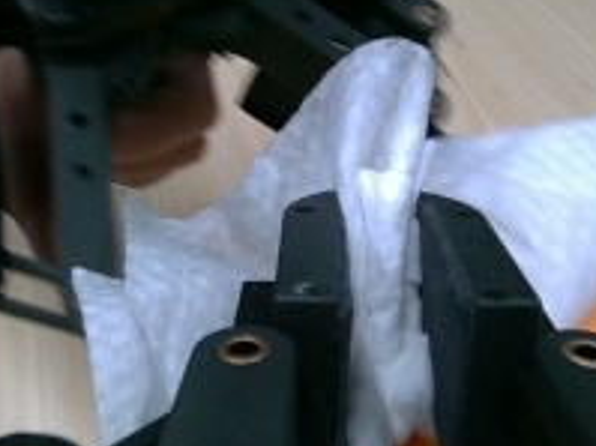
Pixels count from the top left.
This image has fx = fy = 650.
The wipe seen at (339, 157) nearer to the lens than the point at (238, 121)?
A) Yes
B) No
A)
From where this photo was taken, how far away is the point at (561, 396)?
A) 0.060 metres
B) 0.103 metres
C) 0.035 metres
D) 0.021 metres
A)
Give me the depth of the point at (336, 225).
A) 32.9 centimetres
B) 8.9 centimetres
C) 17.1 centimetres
B)
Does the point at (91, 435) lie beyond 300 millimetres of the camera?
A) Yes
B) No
B)
